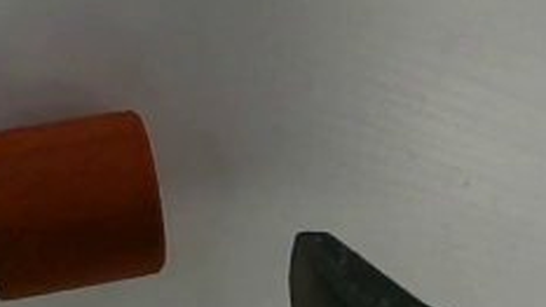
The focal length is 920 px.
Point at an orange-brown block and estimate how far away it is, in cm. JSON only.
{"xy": [69, 188], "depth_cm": 15.0}
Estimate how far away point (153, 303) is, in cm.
18.8
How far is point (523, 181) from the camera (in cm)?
19.2
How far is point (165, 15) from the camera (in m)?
0.162
